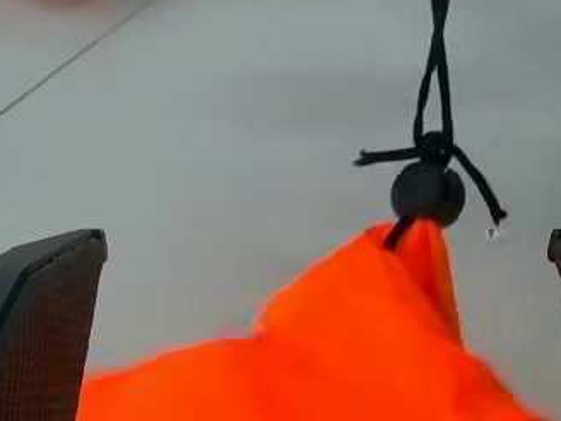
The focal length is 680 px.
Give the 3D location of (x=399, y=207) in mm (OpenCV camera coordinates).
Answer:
(29, -1, 165)

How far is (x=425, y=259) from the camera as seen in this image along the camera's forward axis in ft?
0.54

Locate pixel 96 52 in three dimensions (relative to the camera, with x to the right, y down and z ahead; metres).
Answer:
(-0.102, -0.088, 0.370)

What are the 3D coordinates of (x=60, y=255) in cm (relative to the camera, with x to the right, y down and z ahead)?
(-2.8, 0.6, 8.6)

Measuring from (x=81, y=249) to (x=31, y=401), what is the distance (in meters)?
0.02

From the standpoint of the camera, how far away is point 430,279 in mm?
167

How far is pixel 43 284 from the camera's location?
7.8cm

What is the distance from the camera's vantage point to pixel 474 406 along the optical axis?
0.551 feet

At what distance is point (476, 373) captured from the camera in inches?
6.77

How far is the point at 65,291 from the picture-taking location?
0.09 m

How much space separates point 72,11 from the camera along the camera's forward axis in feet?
1.36

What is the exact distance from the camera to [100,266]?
9.8 centimetres

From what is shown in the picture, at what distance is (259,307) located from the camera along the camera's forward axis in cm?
20.8
